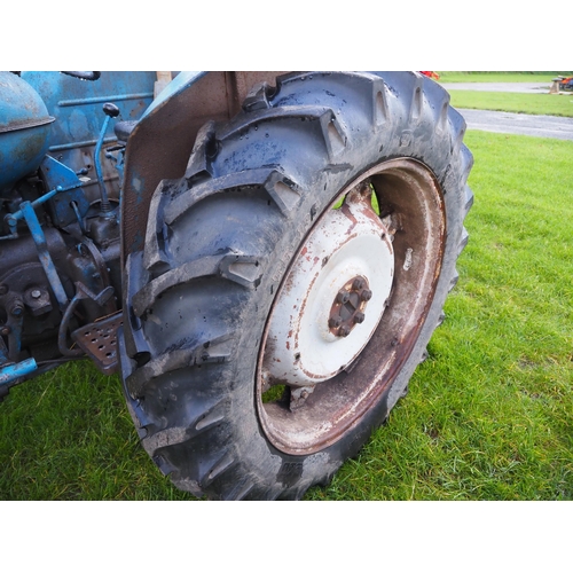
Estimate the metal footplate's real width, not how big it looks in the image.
16 cm
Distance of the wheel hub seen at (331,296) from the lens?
234 cm
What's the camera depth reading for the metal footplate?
245 cm
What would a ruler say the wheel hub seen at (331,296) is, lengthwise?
63 cm
